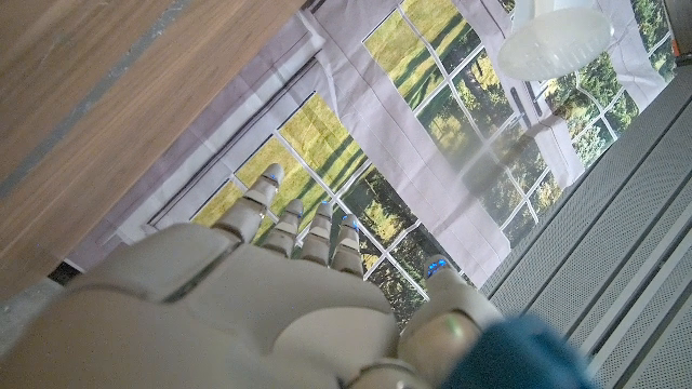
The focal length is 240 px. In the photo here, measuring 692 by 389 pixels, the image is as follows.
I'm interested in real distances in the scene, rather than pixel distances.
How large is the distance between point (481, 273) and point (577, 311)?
34.89 inches

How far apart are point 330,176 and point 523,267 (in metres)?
1.464

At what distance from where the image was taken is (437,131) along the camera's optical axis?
2.015 ft

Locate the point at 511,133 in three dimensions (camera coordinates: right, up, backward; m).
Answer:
(0.446, 0.178, -0.667)

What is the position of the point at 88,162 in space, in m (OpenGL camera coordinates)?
(-0.353, 0.051, -0.326)

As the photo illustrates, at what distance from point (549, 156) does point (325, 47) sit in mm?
676

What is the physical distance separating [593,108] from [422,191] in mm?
569

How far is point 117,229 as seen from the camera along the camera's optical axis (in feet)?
1.617

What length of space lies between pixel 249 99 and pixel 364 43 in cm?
28.4

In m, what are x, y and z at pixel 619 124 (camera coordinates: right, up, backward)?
(0.809, 0.218, -0.728)

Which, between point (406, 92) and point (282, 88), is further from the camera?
point (406, 92)

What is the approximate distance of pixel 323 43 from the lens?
21.03 inches

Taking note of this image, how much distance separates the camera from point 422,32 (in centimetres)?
56.7

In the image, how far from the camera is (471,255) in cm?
68.0

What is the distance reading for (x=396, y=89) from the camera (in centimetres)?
57.4

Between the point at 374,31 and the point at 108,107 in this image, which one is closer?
the point at 108,107

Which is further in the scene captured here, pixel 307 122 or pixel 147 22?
pixel 307 122

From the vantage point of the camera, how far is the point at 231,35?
0.380m

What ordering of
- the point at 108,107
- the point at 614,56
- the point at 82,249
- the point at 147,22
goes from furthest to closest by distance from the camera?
the point at 614,56 → the point at 82,249 → the point at 108,107 → the point at 147,22

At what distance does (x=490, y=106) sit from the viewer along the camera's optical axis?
2.092 ft

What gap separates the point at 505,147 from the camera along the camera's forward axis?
666 millimetres

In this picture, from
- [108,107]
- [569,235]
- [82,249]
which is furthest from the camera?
[569,235]

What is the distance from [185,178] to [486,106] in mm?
737
